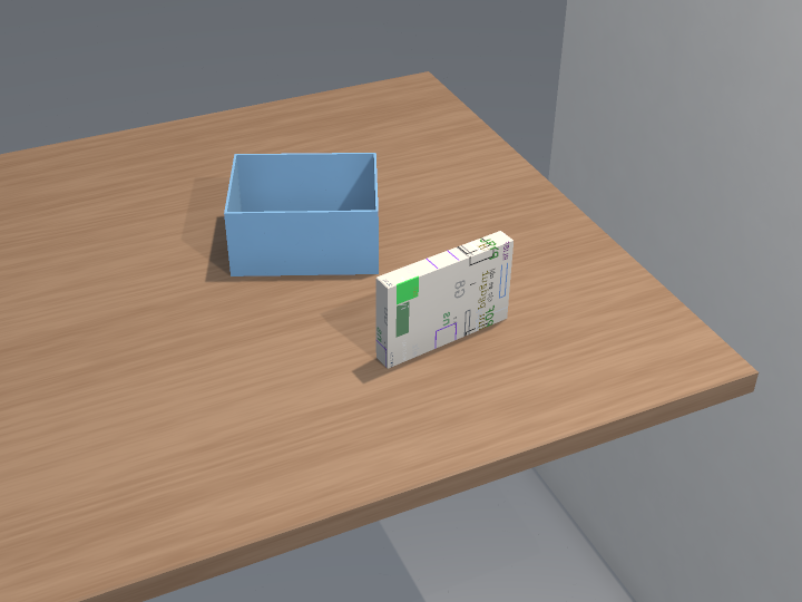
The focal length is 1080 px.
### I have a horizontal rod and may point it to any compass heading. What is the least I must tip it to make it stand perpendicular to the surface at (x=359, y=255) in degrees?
0°

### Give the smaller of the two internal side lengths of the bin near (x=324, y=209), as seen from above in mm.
123mm

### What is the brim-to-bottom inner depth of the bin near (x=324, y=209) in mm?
80mm

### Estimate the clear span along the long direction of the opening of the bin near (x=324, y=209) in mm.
160mm

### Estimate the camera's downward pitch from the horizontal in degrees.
37°

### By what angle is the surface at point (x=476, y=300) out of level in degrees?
90°

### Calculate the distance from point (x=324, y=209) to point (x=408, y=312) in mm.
296mm

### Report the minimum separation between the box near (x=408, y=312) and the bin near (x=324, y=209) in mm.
122mm

